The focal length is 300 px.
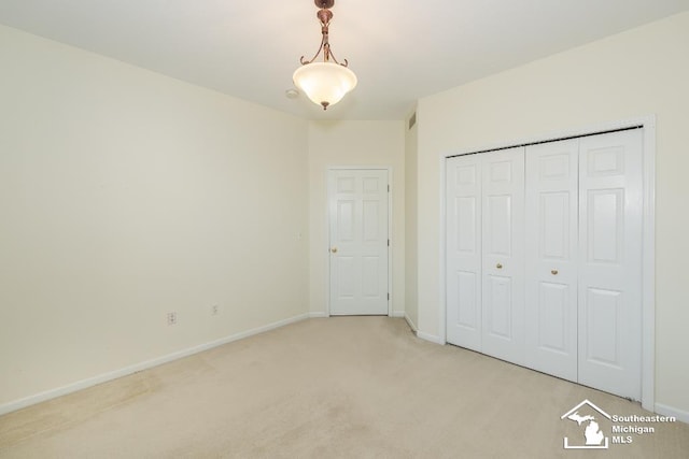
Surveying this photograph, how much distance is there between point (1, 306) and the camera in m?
2.12

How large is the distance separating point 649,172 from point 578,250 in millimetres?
713

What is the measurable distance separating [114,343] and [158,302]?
0.45 m

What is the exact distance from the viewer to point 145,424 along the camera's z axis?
2.00 meters

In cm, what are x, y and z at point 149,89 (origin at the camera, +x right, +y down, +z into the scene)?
(-181, -129, 278)

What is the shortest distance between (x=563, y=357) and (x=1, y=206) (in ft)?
14.6

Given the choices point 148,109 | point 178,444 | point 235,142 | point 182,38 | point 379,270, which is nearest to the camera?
point 178,444

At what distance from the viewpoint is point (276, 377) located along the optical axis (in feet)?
8.52

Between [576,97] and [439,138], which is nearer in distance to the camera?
[576,97]

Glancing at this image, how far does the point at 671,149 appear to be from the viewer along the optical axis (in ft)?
6.64

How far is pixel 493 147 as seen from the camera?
2.88 meters

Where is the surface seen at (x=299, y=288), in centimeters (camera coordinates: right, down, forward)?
(-62, 82, 416)

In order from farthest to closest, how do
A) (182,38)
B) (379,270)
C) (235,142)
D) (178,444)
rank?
(379,270)
(235,142)
(182,38)
(178,444)

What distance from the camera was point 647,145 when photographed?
210 cm

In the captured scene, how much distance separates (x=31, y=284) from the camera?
7.31 feet

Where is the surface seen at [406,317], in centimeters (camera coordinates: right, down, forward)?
(84, 120, 409)

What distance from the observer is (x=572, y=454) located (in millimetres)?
1740

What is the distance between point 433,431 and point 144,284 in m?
2.68

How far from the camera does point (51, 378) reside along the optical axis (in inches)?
90.6

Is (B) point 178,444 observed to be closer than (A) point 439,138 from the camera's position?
Yes

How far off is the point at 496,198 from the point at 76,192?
144 inches

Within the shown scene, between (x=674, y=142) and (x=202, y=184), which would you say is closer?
(x=674, y=142)

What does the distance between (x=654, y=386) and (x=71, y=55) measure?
4998 mm
